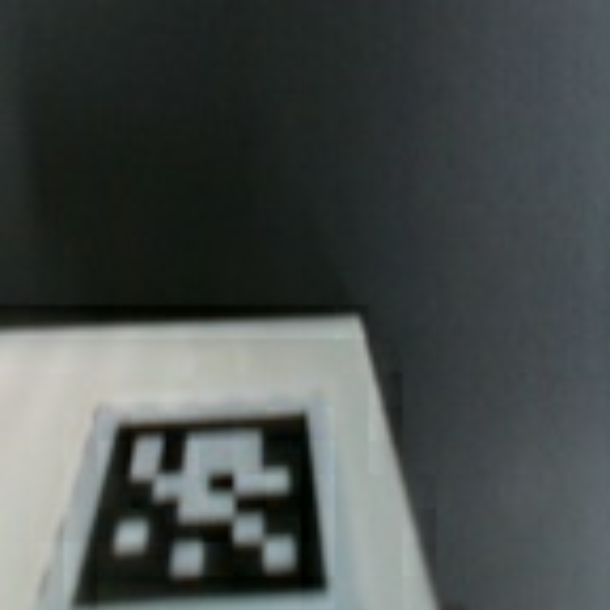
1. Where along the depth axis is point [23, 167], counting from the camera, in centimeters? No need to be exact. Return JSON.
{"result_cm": 8}
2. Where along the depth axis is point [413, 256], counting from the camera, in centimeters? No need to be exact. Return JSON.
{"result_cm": 8}
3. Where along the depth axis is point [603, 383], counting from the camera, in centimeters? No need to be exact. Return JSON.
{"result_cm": 9}
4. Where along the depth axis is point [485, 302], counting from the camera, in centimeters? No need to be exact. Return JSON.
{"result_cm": 9}
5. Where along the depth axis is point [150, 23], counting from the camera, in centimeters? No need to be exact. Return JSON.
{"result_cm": 8}
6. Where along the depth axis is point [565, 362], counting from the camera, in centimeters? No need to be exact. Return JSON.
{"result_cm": 9}
